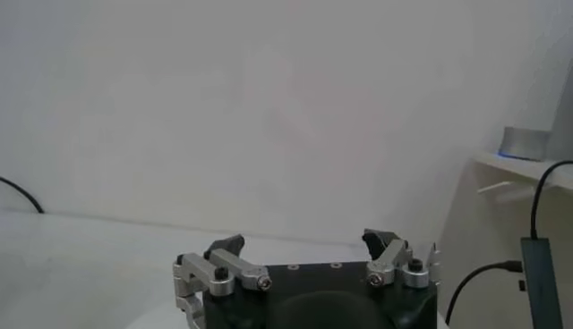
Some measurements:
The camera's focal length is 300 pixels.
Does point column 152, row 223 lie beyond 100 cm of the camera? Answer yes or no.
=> No
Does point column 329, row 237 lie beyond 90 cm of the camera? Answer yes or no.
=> No
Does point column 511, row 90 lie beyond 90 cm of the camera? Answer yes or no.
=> No
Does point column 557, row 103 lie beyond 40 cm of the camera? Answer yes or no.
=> Yes
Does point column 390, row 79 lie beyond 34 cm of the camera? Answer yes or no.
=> Yes
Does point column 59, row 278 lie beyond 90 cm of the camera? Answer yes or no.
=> No
